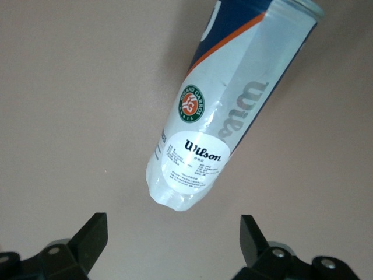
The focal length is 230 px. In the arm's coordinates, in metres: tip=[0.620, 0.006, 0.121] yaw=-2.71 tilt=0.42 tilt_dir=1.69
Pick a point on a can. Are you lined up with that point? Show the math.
Can: pixel (226, 116)
Where the gripper would land: (185, 181)
Gap right in the picture ~ 0.035 m
Gap up in the picture ~ 0.068 m
Picture right, in the arm's axes = (cos(yaw), sin(yaw)) = (cos(-2.71), sin(-2.71)) = (-0.908, -0.418)
Picture up, in the arm's axes = (-sin(yaw), cos(yaw)) = (0.418, -0.908)
Move = gap right * picture right + gap up * picture up = 0.035 * (-0.908, -0.418) + 0.068 * (0.418, -0.908) = (-0.003, -0.076) m
Goal = tip + move = (0.620, 0.006) + (-0.003, -0.076) = (0.617, -0.070) m
Distance to move = sqrt((-0.003)**2 + (-0.076)**2) = 0.076 m
Lined up (within 0.02 m)? 0.076 >= 0.02, so no
